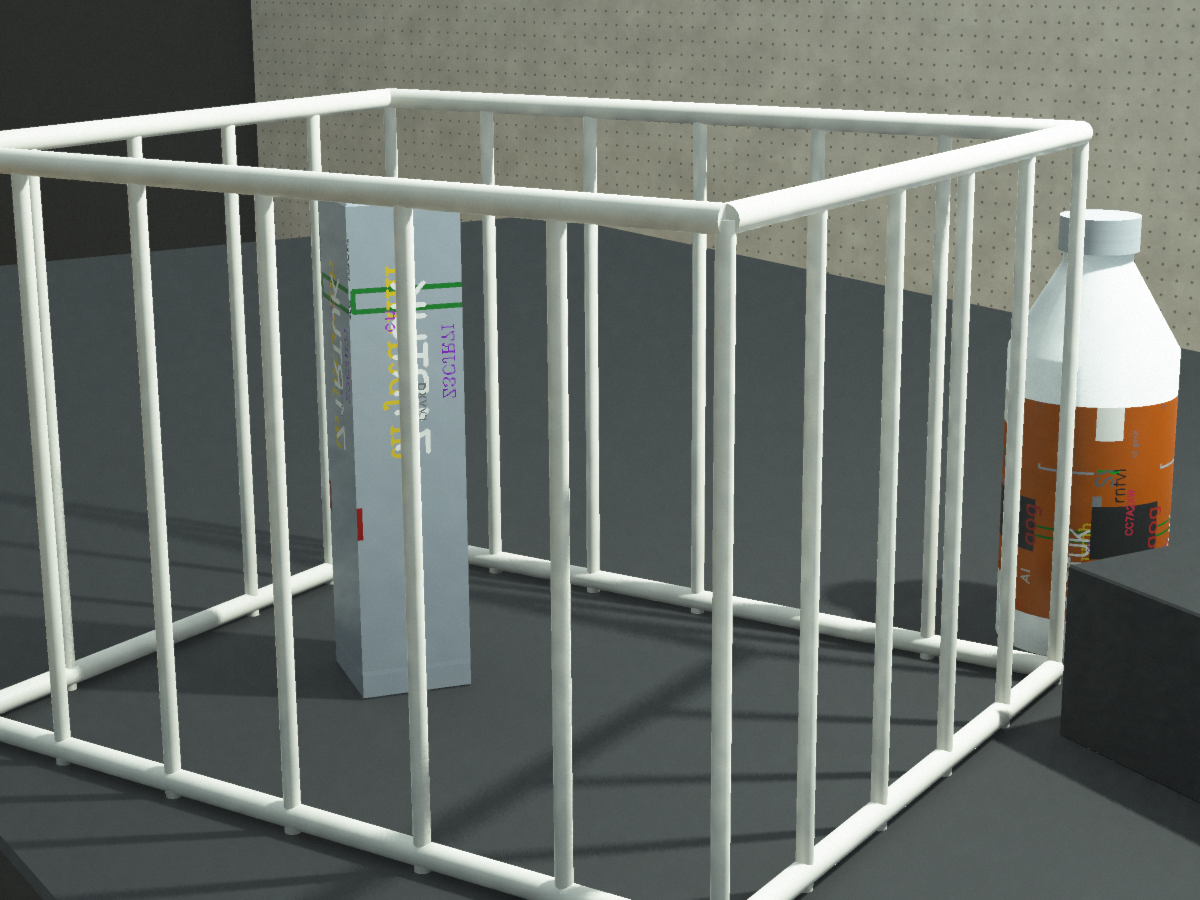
### Along the viewing direction, how far away is the box at pixel <377, 447>?
The box at pixel <377, 447> sits 72.5 centimeters from the camera.

### Estimate how far from the lens the bottle at pixel <1105, 420> is.
The bottle at pixel <1105, 420> appears at a camera distance of 75.7 centimeters.

### Say the depth of pixel <160, 487>.
Pixel <160, 487> lies at roughly 63.8 centimeters from the camera.

### Could you estimate how far pixel <355, 232> is from the camera?
From where the picture was taken, pixel <355, 232> is about 70.5 centimeters away.

### Depth of pixel <467, 126> from the viewer?
The camera sees pixel <467, 126> at a depth of 430.9 centimeters.

### What's the spatial distance between pixel <1031, 598> and the bottle at pixel <1105, 420>?
Between pixel <1031, 598> and the bottle at pixel <1105, 420>, the distance is 7.6 centimeters.

